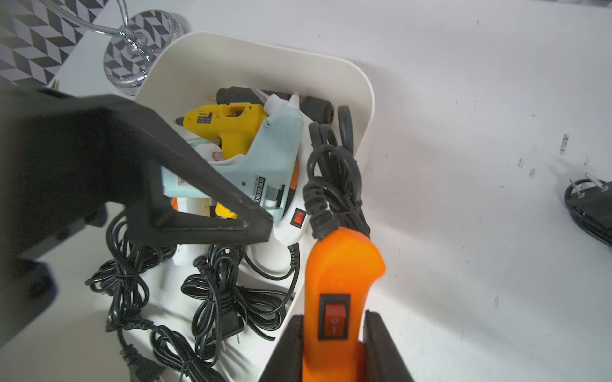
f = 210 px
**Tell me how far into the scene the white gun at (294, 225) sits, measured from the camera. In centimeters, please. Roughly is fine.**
18

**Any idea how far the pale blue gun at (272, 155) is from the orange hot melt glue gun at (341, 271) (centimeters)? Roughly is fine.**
11

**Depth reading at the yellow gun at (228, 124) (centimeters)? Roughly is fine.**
19

